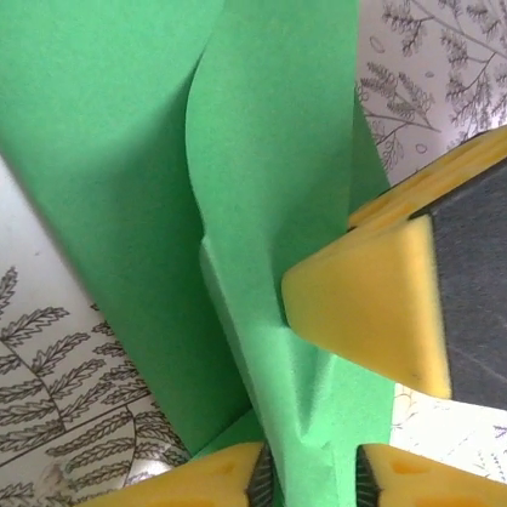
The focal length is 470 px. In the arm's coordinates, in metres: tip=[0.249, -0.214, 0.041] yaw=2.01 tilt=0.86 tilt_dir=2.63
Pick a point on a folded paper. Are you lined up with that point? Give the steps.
Folded paper: pixel (278, 159)
Going straight down, the gripper lands at: (257, 444)
Error right in the picture ≈ 0.002 m
Error up in the picture ≈ 0.064 m
Picture right, in the arm's axes = (cos(yaw), sin(yaw)) = (cos(2.01), sin(2.01)) = (-0.425, 0.905)
Picture up, in the arm's axes = (-sin(yaw), cos(yaw)) = (-0.905, -0.425)
Move = error right * picture right + error up * picture up = 0.002 * (-0.425, 0.905) + 0.064 * (-0.905, -0.425) = (-0.059, -0.025) m
Target = tip + move = (0.249, -0.214) + (-0.059, -0.025) = (0.190, -0.239) m
Distance to move = sqrt((-0.059)^2 + (-0.025)^2) = 0.064 m
Lined up (within 0.02 m)? 0.064 >= 0.02, so no
